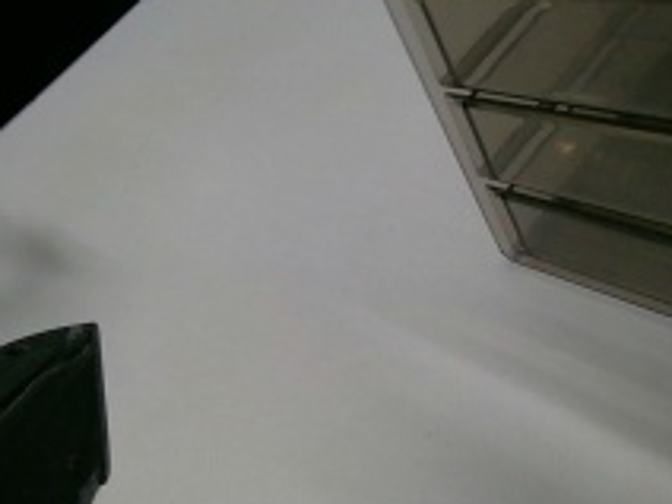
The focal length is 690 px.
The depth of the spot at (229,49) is 17.7 in.
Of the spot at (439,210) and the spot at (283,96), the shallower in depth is the spot at (439,210).
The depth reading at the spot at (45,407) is 2.7 in.
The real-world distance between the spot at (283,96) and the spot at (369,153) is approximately 3.7 in.
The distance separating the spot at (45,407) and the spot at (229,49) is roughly 16.1 in.
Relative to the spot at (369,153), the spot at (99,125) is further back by 6.8 in.
